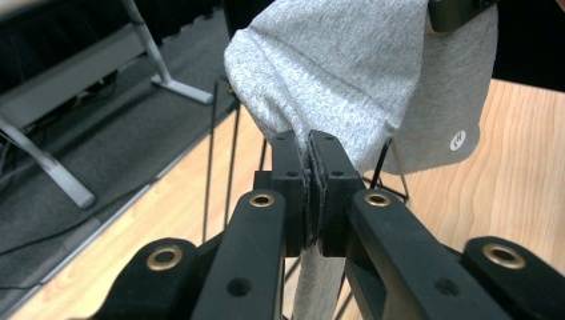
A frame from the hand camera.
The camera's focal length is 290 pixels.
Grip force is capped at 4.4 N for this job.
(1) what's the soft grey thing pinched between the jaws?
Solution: a piece of cloth
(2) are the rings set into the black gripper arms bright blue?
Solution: No, the rings are brass-coloured.
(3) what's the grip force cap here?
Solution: 4.4 N
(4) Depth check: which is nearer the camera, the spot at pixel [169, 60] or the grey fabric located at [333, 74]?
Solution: The grey fabric located at [333, 74]
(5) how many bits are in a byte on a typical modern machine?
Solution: eight
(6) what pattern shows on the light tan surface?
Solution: wood grain
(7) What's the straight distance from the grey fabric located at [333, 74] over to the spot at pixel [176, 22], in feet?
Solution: Roughly 7.6 ft
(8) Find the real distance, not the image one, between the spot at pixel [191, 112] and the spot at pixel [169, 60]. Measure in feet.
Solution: Roughly 2.1 ft
